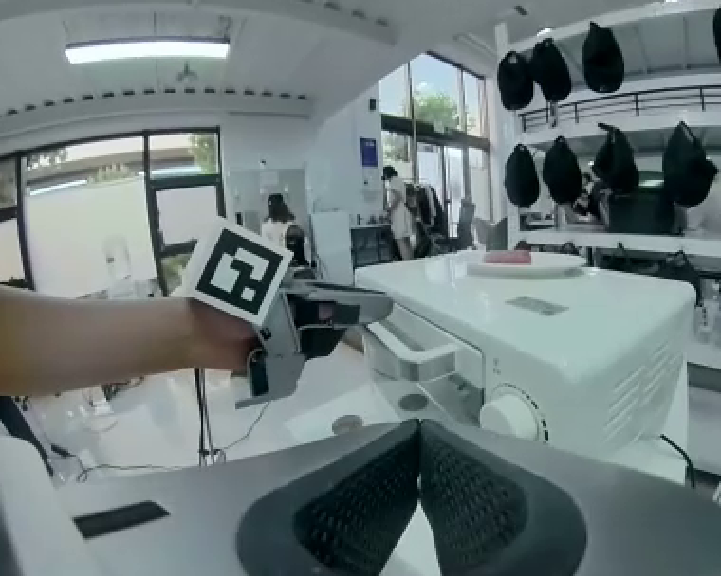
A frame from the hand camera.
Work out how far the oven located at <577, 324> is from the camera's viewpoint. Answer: 0.5 ft
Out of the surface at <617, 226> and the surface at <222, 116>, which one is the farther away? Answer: The surface at <222, 116>
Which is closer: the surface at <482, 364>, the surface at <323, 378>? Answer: The surface at <482, 364>
